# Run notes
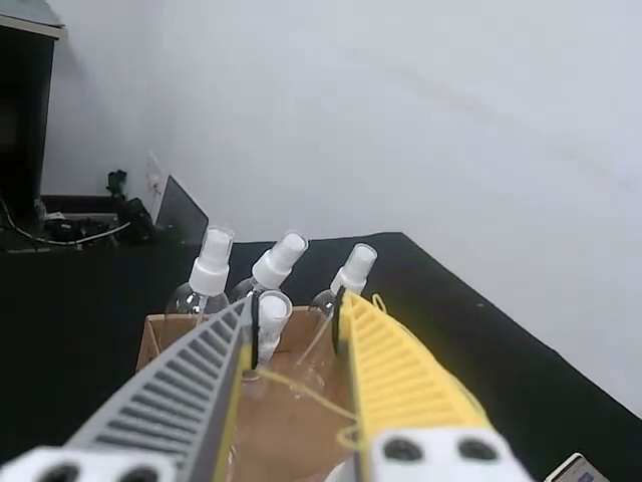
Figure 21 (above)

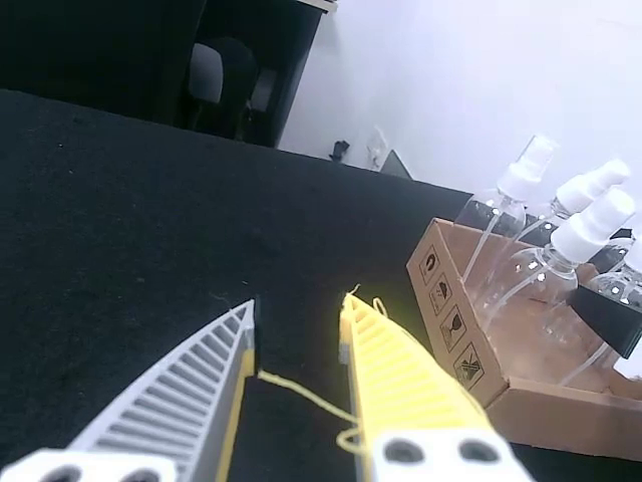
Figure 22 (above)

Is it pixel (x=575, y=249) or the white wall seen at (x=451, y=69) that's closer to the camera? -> Pixel (x=575, y=249).
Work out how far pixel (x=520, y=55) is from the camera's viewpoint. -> 101.2 cm.
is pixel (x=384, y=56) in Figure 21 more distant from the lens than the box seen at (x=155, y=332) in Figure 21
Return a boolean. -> True
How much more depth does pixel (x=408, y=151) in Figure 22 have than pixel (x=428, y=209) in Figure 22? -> 96.7 cm.
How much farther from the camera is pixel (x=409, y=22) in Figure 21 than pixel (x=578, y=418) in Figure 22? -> 45.7 cm.
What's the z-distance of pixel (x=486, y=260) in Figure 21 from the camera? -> 65.0 cm.
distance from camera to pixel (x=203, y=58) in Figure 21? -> 123.6 cm.
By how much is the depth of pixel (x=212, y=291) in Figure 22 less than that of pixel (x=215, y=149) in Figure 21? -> 96.3 cm.
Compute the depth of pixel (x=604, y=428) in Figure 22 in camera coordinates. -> 26.5 cm.
